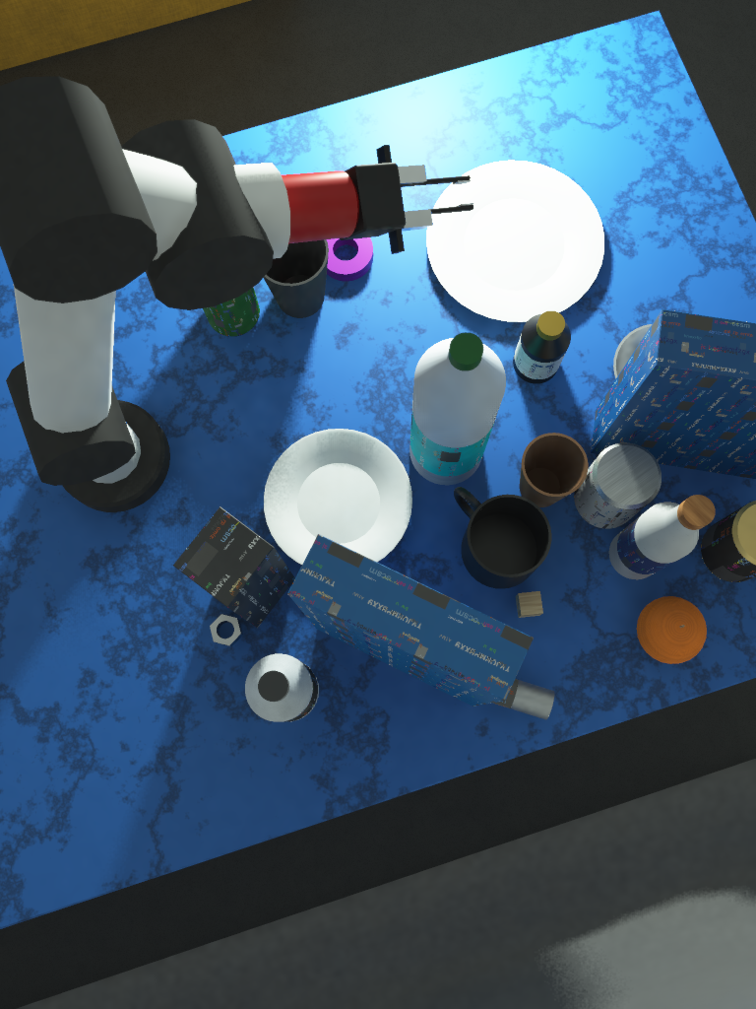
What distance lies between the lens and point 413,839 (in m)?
1.745

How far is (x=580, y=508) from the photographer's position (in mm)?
1073

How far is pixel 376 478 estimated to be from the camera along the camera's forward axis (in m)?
1.097

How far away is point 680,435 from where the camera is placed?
3.264ft

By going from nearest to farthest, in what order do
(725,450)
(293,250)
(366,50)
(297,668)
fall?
(297,668)
(725,450)
(293,250)
(366,50)

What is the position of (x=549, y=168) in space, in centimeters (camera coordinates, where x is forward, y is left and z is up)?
(117.7, -21.9, 42.6)

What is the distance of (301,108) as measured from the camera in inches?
82.85

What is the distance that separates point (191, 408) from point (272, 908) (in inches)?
41.39

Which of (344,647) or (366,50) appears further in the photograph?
(366,50)

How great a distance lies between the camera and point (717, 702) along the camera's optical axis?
1.794 metres

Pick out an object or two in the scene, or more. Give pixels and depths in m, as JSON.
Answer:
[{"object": "mug", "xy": [503, 538], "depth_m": 1.081}, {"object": "bottle", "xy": [660, 536], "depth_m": 0.917}]

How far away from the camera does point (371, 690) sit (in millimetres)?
1048

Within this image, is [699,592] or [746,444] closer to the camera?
[746,444]

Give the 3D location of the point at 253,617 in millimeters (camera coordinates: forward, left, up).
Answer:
(1005, 135, -122)

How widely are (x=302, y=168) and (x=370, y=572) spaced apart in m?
0.661

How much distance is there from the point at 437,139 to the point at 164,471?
22.00 inches

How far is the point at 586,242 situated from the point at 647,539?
425 mm

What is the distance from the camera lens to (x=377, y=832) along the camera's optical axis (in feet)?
5.736
